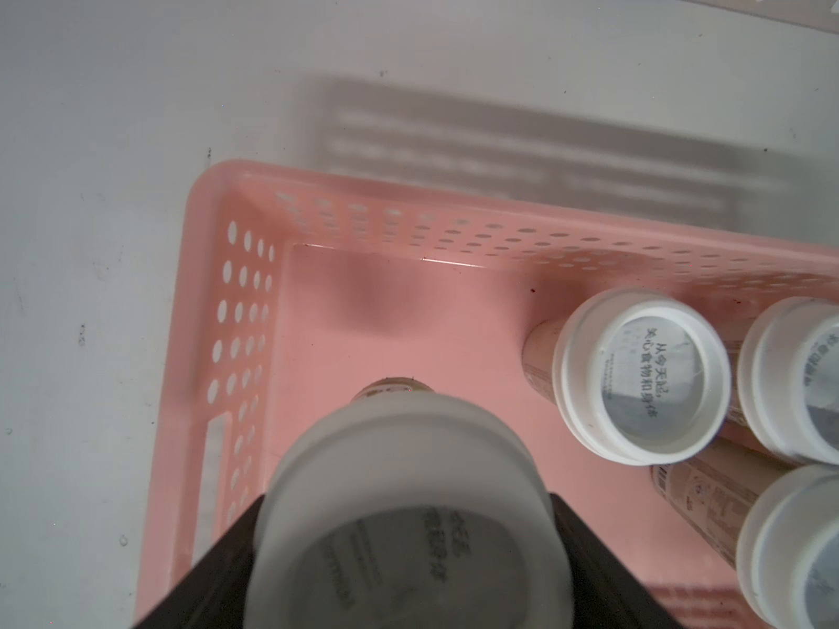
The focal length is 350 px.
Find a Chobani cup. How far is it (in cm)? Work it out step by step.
Location: (630, 365)
Endpoints: (570, 429), (701, 316)
Size in the image = √((701 - 570)² + (429 - 316)²) = 173 px
Real size ≈ 7.0 cm
Depth = focal length · real size / size in the image = 350 · 7.0 / 173 = 14.2 cm
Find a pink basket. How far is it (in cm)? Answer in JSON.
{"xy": [319, 304], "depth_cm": 20.8}
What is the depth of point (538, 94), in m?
0.23
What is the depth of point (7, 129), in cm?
19.8
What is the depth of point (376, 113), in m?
0.22
